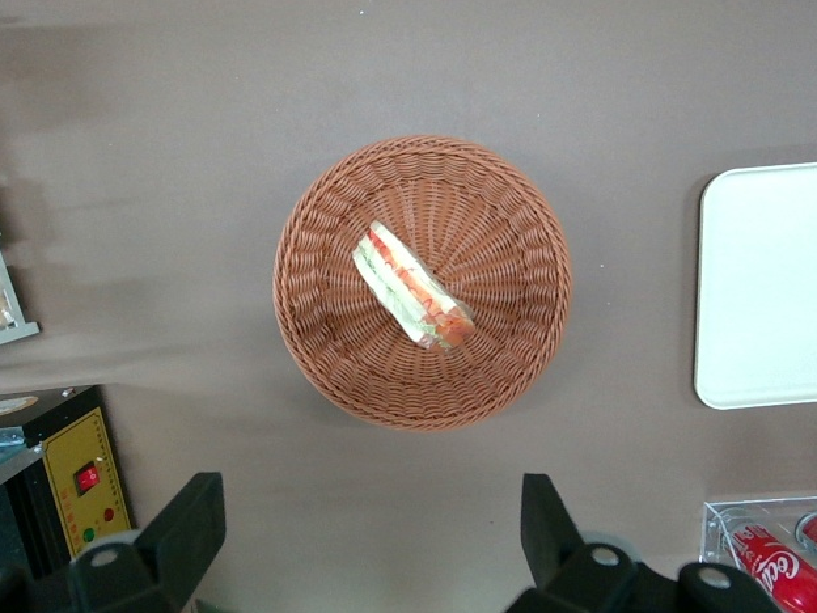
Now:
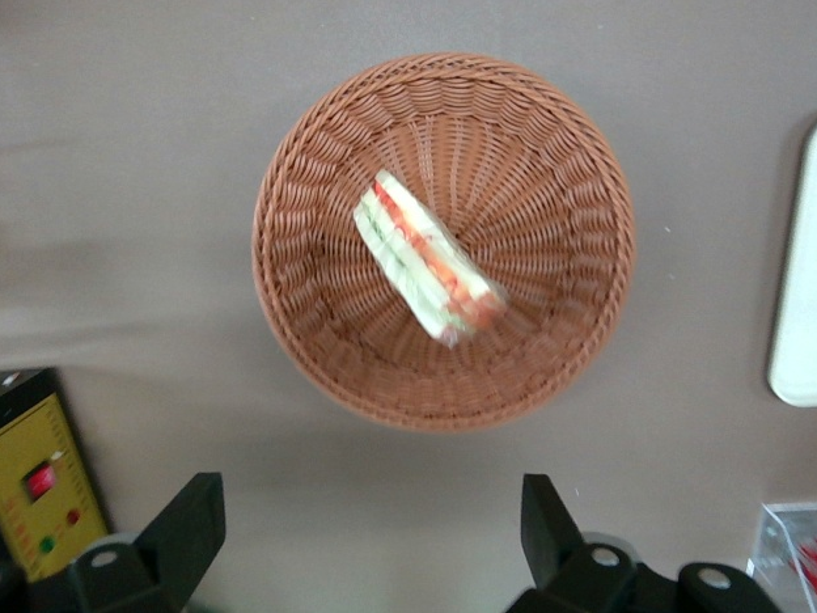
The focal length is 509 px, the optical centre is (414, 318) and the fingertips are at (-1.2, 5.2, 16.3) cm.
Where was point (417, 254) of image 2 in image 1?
[401, 282]
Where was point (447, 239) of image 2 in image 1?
[425, 271]
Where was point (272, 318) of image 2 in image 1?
[288, 337]
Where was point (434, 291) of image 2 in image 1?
[414, 307]
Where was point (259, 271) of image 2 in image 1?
[278, 299]
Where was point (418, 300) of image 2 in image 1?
[403, 315]
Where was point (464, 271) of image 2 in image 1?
[437, 293]
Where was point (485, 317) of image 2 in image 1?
[455, 330]
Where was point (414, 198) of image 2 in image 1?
[400, 241]
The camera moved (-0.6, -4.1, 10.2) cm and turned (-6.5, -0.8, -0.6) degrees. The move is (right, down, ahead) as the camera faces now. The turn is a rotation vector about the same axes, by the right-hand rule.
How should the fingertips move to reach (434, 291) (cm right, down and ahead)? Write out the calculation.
Match in image 1: (414, 307)
Lens distortion: small
Corrected for the turn = (414, 307) rotated by (6.5, 0.8, 0.6) degrees = (422, 249)
Disparity in y = 249 − 291 = -42 px
Pixels from centre = 249 − 318 = -69 px
Depth = (focal length × move down − pixels from centre × move ahead) / disparity = (509 × (-4.1) − (-69) × 10.2) / (-42) = (-2086.9 − (-703.8)) / (-42) = -1383.1 / (-42) = 32.9 cm
Right of the camera = (x − centre x) × depth / focal length = (434 − 414) × 32.9 / 509 = 1.3 cm
Down from the camera = (y − centre y) × depth / focal length = (291 − 318) × 32.9 / 509 = -1.7 cm
Offset = (right, down, depth) − fingertips = (1.3, -1.7, 32.9) − (-1.2, 5.2, 16.3) = (2.5, -6.9, 16.6) cm
Between the fingers? no
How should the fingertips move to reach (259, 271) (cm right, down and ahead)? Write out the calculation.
Match in image 1: (278, 299)
Lens distortion: small
Corrected for the turn = (278, 299) rotated by (6.5, 0.8, 0.6) degrees = (285, 239)
Disparity in y = 239 − 271 = -32 px
Pixels from centre = 239 − 318 = -79 px
Depth = (focal length × move down − pixels from centre × move ahead) / disparity = (509 × (-4.1) − (-79) × 10.2) / (-32) = (-2086.9 − (-805.8)) / (-32) = -1281.1 / (-32) = 40.0 cm
Right of the camera = (x − centre x) × depth / focal length = (259 − 414) × 40.0 / 509 = -12.2 cm
Down from the camera = (y − centre y) × depth / focal length = (271 − 318) × 40.0 / 509 = -3.7 cm
Offset = (right, down, depth) − fingertips = (-12.2, -3.7, 40.0) − (-1.2, 5.2, 16.3) = (-11.0, -8.9, 23.7) cm
Between the fingers? no
